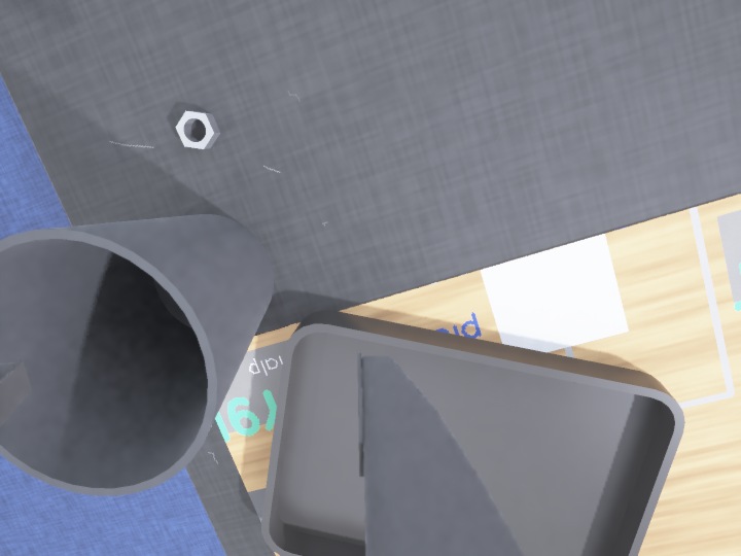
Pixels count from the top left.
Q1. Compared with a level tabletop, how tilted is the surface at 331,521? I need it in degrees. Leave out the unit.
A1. 0

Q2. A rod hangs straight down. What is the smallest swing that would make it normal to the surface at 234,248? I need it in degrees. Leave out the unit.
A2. 83

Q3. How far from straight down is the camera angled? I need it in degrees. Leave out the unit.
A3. 17

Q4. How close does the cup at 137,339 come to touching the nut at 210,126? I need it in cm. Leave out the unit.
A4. 3.0

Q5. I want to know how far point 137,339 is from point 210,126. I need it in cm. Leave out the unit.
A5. 10.4

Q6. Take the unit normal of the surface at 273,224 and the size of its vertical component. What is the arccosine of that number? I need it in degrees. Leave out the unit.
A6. 0

